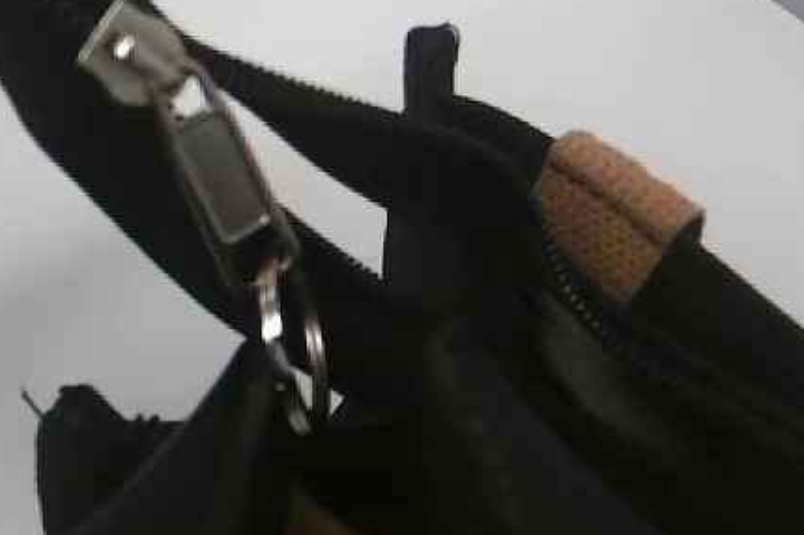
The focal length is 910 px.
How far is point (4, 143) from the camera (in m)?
0.379
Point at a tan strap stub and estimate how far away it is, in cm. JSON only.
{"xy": [614, 217], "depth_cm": 17.1}
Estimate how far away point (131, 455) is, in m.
0.136
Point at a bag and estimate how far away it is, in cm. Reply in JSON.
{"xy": [593, 481], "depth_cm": 8.5}
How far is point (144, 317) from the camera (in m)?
0.337
